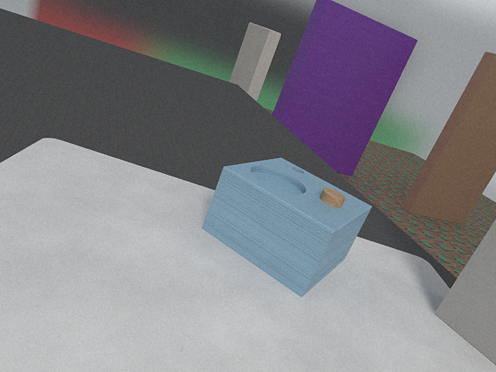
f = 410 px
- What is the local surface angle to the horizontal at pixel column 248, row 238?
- 90 degrees
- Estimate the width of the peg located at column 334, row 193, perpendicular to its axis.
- 0.7 inches
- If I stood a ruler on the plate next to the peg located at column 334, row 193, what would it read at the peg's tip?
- 0.3 inches
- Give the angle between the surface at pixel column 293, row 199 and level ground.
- 0 degrees
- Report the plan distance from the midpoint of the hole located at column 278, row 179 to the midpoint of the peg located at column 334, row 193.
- 1.6 inches
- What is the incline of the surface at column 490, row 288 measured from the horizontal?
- 90 degrees
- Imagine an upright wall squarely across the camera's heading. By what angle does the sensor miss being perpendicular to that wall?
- 70 degrees
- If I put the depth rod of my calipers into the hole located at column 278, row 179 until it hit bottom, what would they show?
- 0.2 inches
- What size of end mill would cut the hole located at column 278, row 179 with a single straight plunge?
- 1.8 inches
